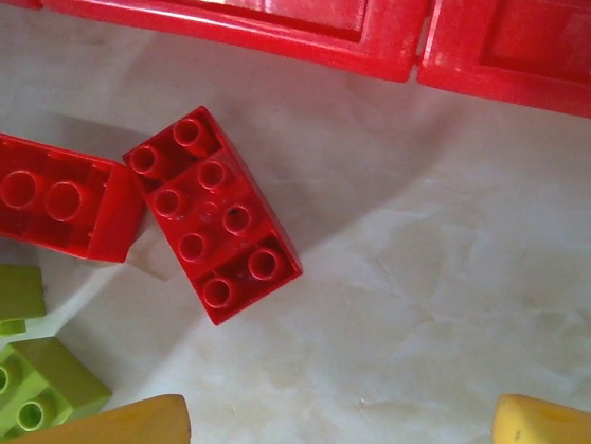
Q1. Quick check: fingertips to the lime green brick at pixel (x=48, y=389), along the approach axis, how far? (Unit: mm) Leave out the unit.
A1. 31

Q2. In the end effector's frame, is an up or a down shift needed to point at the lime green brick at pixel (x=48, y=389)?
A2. down

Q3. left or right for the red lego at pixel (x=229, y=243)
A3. left

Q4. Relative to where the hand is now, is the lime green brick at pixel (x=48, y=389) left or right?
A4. left

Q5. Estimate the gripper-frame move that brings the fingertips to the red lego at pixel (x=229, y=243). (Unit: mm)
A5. 34 left; 21 up; 49 forward

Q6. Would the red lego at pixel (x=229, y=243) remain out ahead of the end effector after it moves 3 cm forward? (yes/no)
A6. yes

